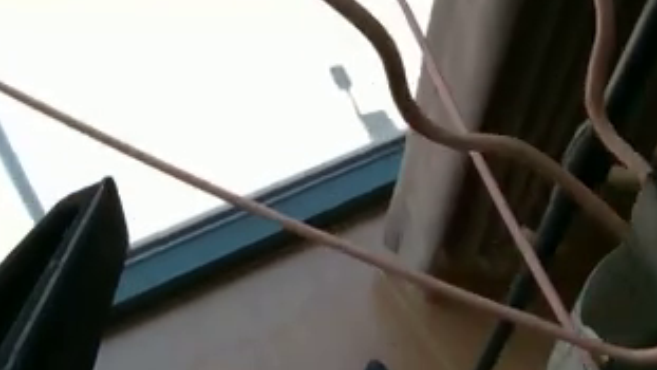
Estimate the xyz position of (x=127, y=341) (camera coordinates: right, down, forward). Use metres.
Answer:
(-0.377, 0.293, 1.277)

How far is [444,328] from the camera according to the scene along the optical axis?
1324 millimetres

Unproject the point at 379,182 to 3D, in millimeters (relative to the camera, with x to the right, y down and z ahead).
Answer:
(108, -3, 1505)

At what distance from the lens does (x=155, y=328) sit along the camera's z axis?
1.296m

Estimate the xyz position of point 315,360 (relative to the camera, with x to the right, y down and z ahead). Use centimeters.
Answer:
(-2.5, 32.6, 126.7)

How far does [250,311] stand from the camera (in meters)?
1.329

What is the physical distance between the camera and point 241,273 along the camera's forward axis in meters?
1.384

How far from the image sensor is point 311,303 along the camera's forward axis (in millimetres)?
1346

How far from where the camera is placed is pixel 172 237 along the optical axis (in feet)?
4.612

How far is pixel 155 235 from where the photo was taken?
55.18 inches

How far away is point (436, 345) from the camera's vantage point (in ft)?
4.261

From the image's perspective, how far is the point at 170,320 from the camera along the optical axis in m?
1.308
